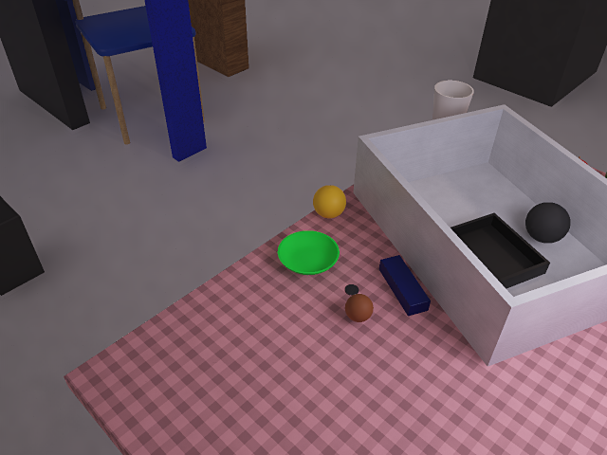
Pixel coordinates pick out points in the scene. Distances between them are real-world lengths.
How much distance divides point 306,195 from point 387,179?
1432mm

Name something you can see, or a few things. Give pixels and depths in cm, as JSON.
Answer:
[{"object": "ball", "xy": [358, 308], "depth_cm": 74.4}]

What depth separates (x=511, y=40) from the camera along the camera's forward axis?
2.84 m

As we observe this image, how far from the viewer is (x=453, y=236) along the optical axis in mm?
728

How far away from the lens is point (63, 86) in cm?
250.0

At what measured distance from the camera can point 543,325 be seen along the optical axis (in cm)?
70.4

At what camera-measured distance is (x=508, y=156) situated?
1.01 metres

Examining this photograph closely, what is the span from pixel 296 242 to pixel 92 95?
2.43 meters

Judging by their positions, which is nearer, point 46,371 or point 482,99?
point 46,371

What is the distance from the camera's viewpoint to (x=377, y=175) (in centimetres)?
88.1

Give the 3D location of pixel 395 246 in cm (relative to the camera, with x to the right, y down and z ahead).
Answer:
(15.0, 3.2, 88.3)

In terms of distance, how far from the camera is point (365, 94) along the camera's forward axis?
2.95 metres

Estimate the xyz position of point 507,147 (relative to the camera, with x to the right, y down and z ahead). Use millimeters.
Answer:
(376, -148, 1002)

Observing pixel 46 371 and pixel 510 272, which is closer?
pixel 510 272

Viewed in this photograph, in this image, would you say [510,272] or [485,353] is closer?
[485,353]

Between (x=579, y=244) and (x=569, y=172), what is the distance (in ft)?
0.39

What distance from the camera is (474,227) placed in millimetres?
904

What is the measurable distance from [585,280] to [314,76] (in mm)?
2618
